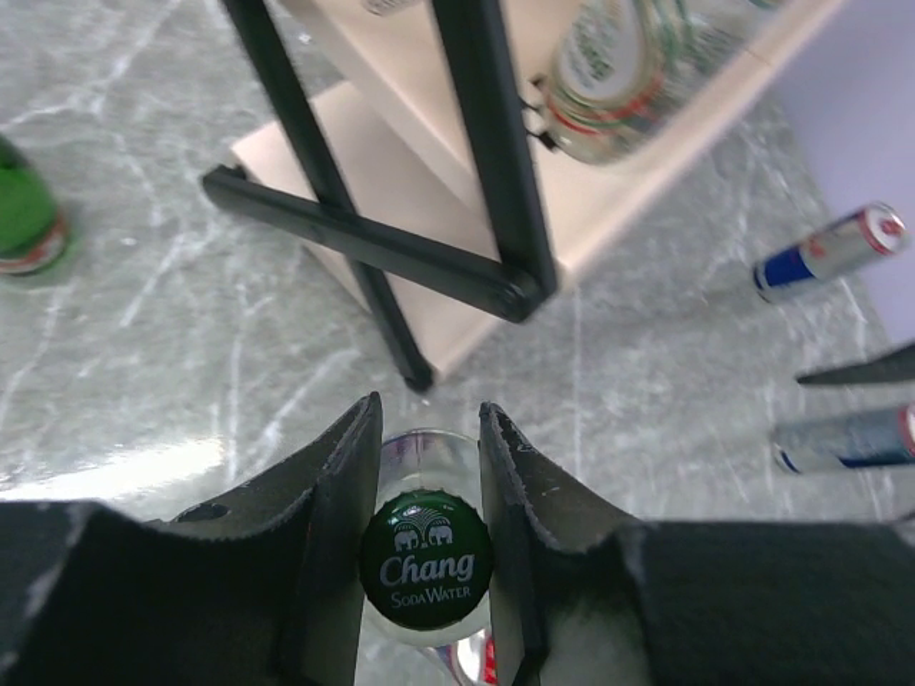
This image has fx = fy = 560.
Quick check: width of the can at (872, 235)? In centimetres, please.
Roughly 4.9 centimetres.

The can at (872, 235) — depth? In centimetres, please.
That's 50.0 centimetres.

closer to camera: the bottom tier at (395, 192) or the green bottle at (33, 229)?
the green bottle

